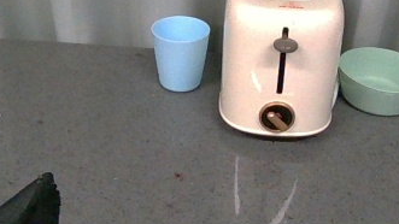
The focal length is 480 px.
the toaster near (281, 52) ahead of fingertips along the gripper's axis = 34.9 centimetres
L/R of the toaster near (281, 52) w.r.t. gripper = Right
